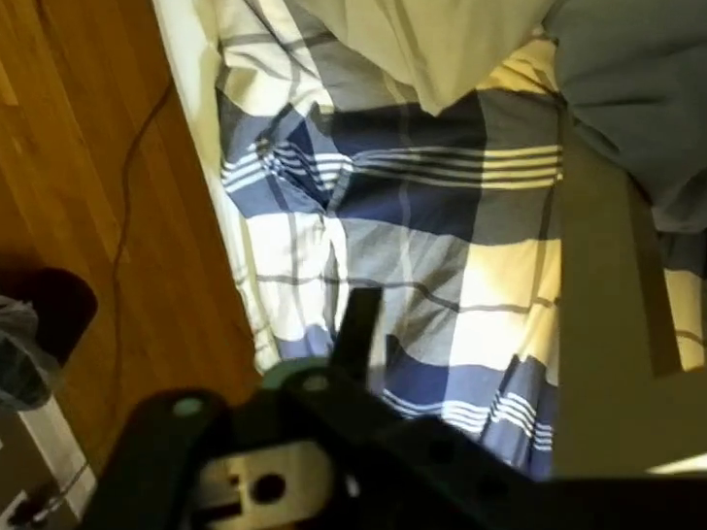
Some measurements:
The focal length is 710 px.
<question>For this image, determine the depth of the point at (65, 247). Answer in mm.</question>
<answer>2051</answer>
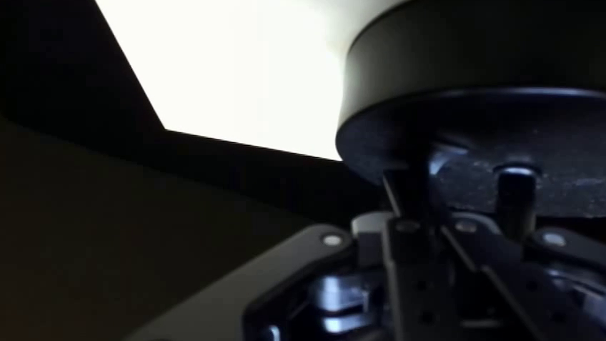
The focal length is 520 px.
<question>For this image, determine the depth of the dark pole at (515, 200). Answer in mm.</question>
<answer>164</answer>
